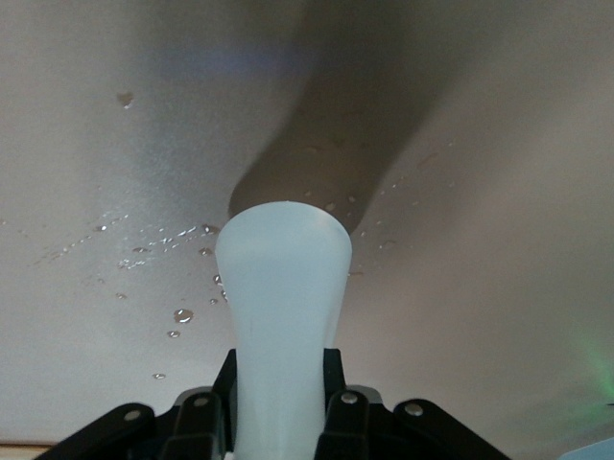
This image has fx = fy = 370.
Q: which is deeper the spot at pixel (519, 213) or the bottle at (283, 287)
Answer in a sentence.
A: Between the spot at pixel (519, 213) and the bottle at (283, 287), the more distant from the lens is the spot at pixel (519, 213).
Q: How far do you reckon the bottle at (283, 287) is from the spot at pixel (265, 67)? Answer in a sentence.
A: The distance of the bottle at (283, 287) from the spot at pixel (265, 67) is about 8.7 cm.
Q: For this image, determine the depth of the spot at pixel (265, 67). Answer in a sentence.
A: The distance from the camera to the spot at pixel (265, 67) is 14.3 cm.
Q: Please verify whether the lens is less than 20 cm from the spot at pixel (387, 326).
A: No.
